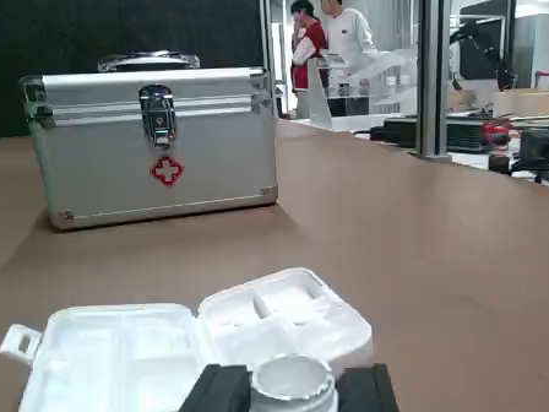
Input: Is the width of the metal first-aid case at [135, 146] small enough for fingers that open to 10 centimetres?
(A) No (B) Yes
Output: (A) No
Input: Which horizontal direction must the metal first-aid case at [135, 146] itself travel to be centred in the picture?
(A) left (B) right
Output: (B) right
